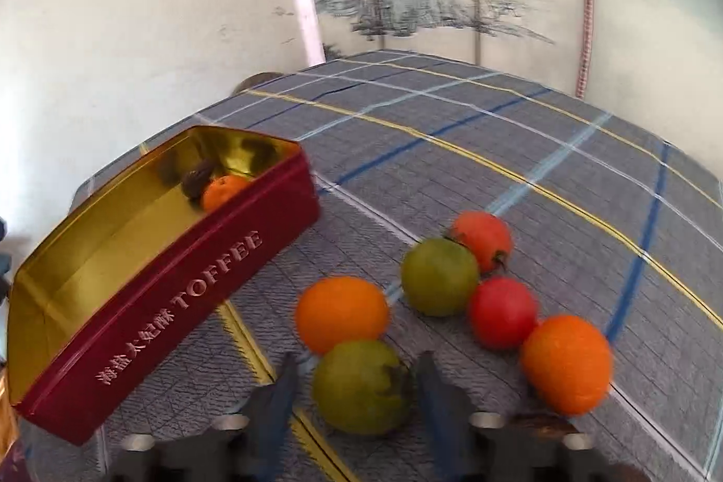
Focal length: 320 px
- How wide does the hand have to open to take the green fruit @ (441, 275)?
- About 3.3 cm
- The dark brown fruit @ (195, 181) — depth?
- About 23.9 cm
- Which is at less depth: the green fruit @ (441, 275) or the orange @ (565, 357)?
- The orange
